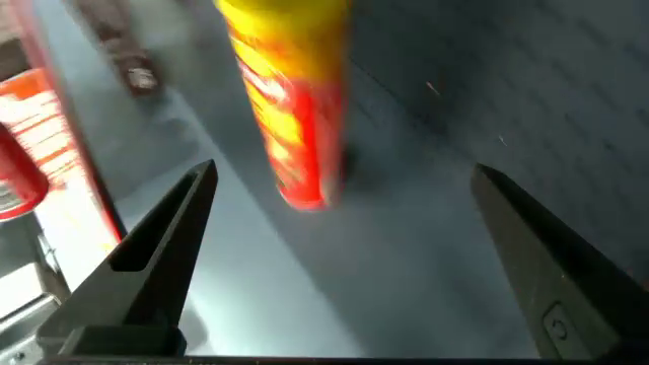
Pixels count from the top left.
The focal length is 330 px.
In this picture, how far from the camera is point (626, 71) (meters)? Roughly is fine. It's about 0.18 meters away.
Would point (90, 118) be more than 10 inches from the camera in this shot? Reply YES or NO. YES
